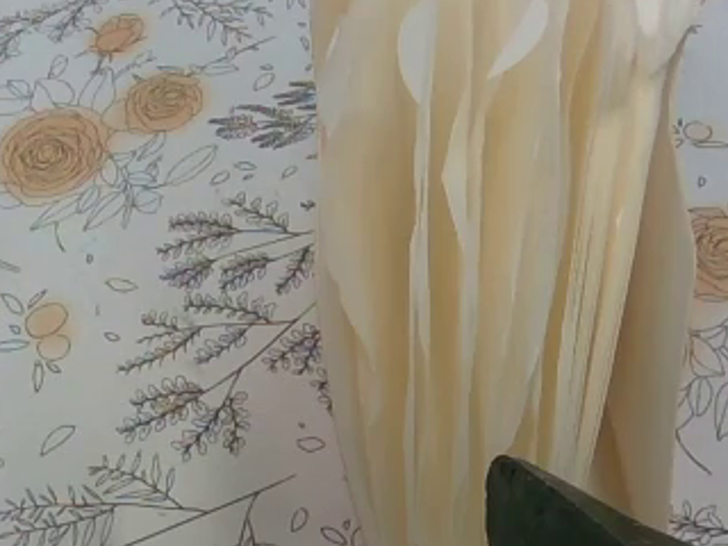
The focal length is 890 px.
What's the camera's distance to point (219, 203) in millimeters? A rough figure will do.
274 mm
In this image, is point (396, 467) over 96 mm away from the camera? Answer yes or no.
Yes
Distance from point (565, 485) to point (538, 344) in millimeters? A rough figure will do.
33 mm
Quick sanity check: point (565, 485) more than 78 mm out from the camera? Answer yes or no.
Yes
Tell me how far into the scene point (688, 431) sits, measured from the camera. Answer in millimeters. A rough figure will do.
230 mm
